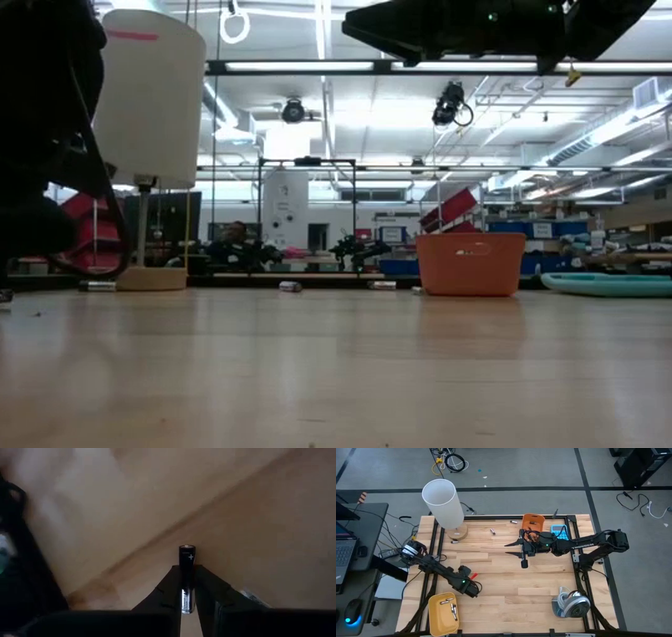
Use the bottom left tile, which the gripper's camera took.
For the fingers to line up with the dark battery located at column 187, row 555, the hand should shift 0.1 cm to the right.
In the gripper's frame, the dark battery located at column 187, row 555's up/down displacement from the approach line is 1.3 cm up.
The dark battery located at column 187, row 555 appears at a camera distance of 10.5 cm.
